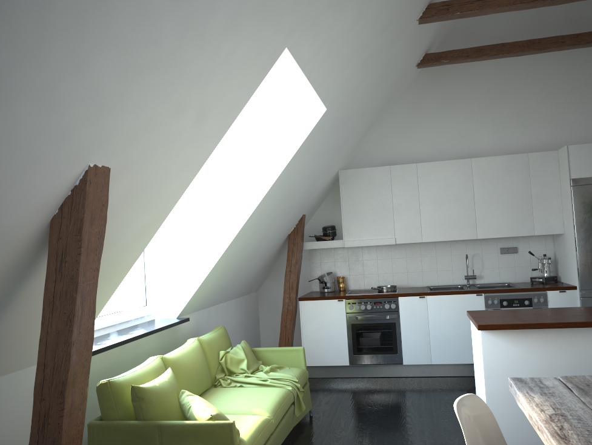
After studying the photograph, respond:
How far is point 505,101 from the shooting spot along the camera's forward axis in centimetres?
641

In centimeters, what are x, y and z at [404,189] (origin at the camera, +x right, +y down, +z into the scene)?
(125, -38, 617)

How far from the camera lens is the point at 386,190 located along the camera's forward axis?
6.22 meters

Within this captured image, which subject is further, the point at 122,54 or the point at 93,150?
the point at 93,150

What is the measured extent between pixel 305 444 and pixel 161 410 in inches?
59.5

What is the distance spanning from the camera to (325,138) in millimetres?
4895

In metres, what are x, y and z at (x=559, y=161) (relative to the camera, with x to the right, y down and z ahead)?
(2.85, -0.65, 5.80)

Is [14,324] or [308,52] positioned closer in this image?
[14,324]

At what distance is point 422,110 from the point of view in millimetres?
6612

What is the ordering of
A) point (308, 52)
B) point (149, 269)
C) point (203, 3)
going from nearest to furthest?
point (203, 3), point (308, 52), point (149, 269)

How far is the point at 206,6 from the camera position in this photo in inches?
82.6

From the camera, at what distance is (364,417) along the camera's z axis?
4.59 m

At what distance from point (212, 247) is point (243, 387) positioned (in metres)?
1.16

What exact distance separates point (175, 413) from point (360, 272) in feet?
13.1

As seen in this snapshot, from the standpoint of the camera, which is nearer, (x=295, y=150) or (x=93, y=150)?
(x=93, y=150)

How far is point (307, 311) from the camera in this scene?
608cm

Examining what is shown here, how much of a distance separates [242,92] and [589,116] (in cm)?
501

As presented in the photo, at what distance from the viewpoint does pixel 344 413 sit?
476 centimetres

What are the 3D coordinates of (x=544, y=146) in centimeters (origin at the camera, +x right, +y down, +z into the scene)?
(291, -90, 631)

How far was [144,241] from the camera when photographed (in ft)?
9.89

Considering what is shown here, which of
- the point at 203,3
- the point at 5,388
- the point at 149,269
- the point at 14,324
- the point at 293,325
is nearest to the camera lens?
the point at 203,3

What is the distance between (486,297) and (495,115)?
2242 millimetres

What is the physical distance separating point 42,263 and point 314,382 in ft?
13.6
